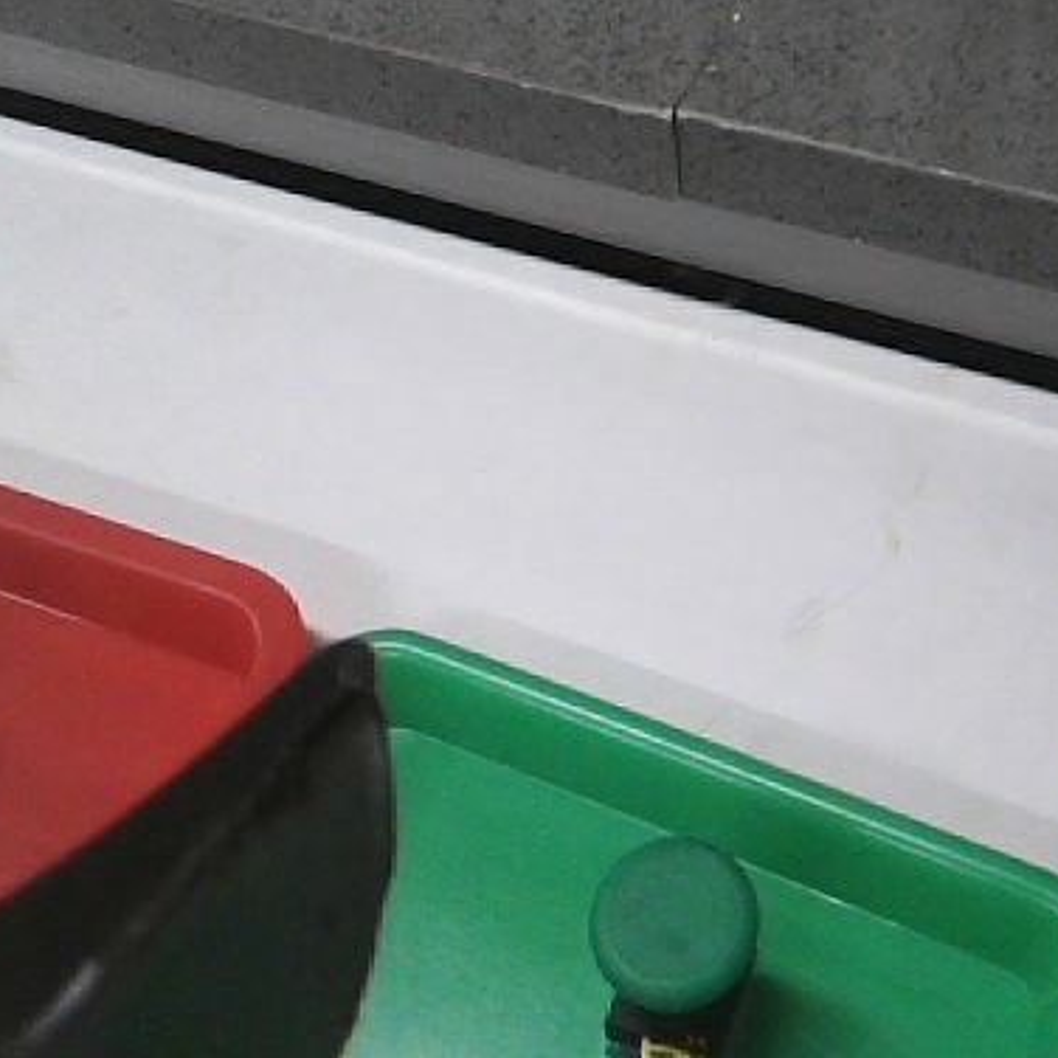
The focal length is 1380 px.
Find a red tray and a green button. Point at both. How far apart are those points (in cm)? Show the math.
Red tray: pixel (80, 651), depth ≈ 45.6 cm
Green button: pixel (673, 915), depth ≈ 31.3 cm
Offset across the image ≈ 20.1 cm
Depth offset = 45.6 - 31.3 = 14.3 cm
Total distance = sqrt(offset across the image^2 + depth offset^2) = sqrt(20.1^2 + 14.3^2) = 24.7 cm
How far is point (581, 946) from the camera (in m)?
0.388
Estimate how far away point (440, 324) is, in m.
0.554
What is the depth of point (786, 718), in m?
0.431
